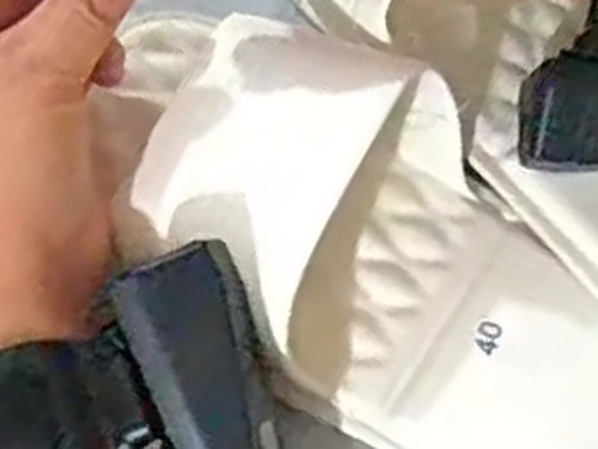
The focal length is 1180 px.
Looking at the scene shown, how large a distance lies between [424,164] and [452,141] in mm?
13

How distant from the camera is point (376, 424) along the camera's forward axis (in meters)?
0.347

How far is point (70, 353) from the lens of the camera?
309 mm

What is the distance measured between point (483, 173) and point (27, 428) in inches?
6.32

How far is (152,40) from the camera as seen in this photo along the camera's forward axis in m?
0.405

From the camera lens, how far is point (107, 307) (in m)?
0.312

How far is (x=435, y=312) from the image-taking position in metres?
0.355

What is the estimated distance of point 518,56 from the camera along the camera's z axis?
15.42 inches

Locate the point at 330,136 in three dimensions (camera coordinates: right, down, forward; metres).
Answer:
(0.009, -0.025, 0.334)

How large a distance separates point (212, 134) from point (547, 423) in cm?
12.9

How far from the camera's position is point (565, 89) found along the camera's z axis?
0.343 meters

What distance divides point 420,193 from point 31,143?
0.401ft

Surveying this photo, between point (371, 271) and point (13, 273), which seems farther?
point (371, 271)

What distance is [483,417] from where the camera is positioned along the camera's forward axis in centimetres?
34.4

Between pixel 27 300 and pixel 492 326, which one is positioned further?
pixel 492 326

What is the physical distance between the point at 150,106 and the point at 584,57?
144mm

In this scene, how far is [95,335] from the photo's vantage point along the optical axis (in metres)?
0.310

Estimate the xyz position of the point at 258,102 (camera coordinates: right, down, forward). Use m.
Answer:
(-0.012, -0.036, 0.349)

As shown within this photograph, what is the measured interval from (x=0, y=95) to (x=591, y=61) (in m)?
0.167

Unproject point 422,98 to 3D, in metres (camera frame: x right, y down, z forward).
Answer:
(0.038, -0.038, 0.361)
